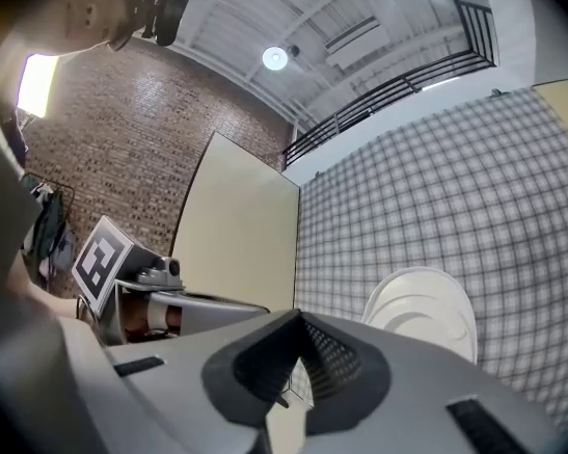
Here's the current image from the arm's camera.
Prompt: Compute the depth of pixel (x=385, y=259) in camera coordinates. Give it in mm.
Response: 633

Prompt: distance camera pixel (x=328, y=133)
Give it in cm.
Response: 270.9

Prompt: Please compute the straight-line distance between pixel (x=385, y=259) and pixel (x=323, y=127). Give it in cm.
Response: 308.2

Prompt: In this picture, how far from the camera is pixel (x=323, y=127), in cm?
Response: 279.8

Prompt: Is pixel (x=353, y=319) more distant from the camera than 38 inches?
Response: No

